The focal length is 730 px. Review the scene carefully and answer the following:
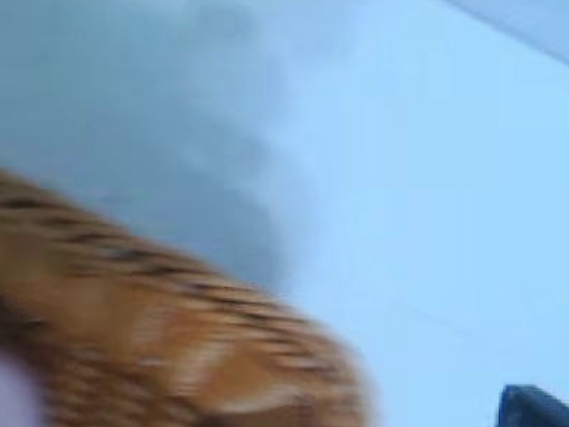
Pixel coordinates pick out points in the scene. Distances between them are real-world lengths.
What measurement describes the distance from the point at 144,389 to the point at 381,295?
10.2 centimetres

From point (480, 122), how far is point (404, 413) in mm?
127

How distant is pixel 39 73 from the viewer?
30.4 cm

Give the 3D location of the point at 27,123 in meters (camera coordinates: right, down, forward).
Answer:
(-0.106, -0.037, 0.300)

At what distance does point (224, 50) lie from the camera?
1.028 feet

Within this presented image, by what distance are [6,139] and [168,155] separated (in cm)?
6.7

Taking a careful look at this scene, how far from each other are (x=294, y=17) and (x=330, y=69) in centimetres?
2.8

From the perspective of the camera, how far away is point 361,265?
0.302m

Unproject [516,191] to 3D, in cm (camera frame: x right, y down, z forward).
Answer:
(9.7, -0.9, 31.9)

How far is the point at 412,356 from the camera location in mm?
299

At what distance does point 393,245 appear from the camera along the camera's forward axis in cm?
30.5

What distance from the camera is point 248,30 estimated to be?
31.7cm

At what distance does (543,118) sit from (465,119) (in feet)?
0.113

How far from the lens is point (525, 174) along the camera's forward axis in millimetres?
322

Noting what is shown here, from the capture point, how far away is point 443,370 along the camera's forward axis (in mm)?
300

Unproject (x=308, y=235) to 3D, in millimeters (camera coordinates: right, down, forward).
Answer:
(10, 9, 302)

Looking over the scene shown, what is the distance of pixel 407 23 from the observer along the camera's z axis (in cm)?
32.7

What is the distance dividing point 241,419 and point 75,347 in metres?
0.071
